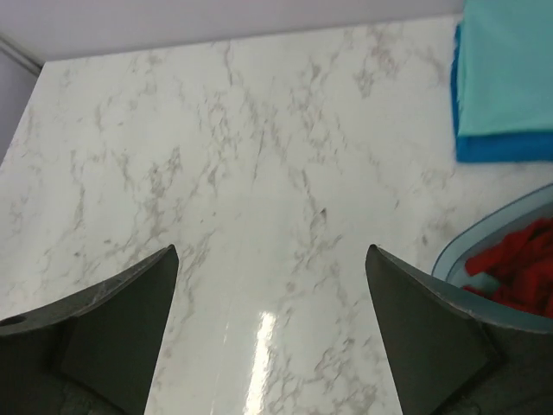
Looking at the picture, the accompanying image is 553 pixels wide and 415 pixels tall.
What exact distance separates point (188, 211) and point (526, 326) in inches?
19.37

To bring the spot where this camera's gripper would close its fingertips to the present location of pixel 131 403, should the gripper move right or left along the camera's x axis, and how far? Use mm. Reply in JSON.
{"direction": "left", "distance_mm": 42}

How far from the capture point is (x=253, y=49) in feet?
1.935

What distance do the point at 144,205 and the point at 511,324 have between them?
55.3 centimetres

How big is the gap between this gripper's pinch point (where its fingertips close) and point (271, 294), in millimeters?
307

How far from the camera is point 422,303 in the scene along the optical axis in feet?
0.311

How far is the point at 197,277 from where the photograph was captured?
19.00 inches

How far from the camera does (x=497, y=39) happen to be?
406 millimetres

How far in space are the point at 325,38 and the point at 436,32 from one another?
0.167 meters

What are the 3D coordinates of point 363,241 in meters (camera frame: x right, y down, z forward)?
(0.112, 0.042, 0.427)

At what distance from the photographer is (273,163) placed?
0.504m

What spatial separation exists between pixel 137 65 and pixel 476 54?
59.3 cm

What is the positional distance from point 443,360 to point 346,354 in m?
0.340

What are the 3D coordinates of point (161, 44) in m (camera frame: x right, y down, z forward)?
(-0.225, -0.324, 0.664)

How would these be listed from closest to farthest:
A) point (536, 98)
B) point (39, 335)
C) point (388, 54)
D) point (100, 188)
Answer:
1. point (39, 335)
2. point (536, 98)
3. point (388, 54)
4. point (100, 188)

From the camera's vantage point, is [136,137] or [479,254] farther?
[136,137]

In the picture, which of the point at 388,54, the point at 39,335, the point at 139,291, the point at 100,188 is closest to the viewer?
the point at 39,335

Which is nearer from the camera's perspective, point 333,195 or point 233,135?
point 333,195

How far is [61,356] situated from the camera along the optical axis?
70 millimetres

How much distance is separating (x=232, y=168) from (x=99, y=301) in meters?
0.445

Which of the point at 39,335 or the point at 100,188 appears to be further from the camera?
the point at 100,188

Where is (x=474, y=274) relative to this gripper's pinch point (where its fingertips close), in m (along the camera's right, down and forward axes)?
(0.201, 0.045, 0.185)

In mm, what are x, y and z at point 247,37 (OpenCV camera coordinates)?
(-49, -307, 604)

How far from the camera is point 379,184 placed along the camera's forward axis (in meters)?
0.445

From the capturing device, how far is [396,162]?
447 mm

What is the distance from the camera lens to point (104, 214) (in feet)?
1.881

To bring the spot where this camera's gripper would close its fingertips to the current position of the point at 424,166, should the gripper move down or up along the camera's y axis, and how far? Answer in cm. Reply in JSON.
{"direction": "up", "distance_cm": 7.5}
